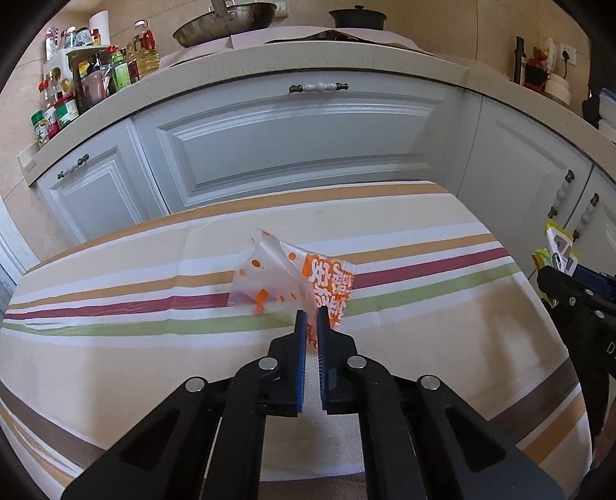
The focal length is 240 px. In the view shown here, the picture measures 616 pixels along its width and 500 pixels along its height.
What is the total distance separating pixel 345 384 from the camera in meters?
0.073

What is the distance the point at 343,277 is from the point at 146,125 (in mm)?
496

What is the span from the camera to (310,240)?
0.188m

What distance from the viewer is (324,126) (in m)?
0.453

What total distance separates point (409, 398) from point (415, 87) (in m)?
0.596

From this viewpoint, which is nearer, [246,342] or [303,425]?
[303,425]

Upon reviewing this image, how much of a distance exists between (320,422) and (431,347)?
77 mm

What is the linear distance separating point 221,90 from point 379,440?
50.5 cm

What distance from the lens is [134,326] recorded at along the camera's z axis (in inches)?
5.36

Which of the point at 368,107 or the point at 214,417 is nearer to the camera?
the point at 214,417

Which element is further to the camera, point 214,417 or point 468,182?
point 468,182

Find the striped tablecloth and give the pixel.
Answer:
[153, 346]

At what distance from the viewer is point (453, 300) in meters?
0.141

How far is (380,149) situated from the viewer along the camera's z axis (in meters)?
0.521

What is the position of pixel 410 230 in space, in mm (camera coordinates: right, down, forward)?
(86, -24, 192)

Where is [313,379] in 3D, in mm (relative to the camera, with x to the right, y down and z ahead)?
(1, 66, 117)

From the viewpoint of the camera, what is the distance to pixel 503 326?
0.398 feet

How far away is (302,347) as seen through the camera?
0.092 m
